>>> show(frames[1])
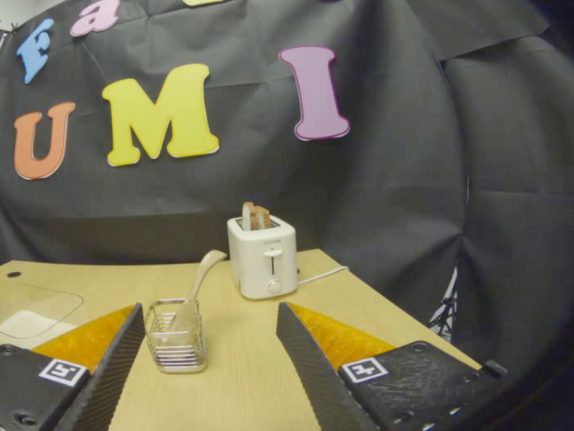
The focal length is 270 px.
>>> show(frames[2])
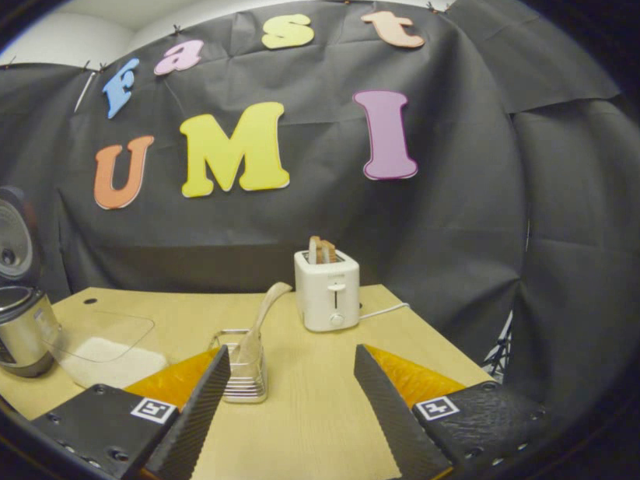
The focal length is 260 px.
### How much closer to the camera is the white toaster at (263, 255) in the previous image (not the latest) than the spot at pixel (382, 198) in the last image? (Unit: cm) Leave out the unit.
19.8

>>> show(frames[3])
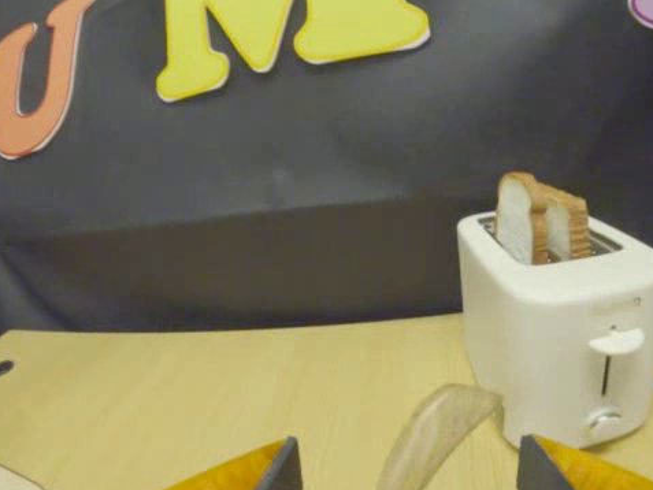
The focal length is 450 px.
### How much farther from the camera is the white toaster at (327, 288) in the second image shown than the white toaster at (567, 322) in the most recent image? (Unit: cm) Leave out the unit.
26.8

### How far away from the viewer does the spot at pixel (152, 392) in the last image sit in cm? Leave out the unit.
45.9

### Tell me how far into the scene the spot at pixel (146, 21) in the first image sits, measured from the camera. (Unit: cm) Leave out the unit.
61.3

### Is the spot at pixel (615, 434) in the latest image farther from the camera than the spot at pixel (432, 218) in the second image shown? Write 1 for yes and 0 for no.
0

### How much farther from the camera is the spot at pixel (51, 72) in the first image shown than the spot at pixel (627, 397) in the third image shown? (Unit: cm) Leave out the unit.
35.1

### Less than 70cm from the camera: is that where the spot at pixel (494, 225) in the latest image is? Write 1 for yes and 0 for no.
1

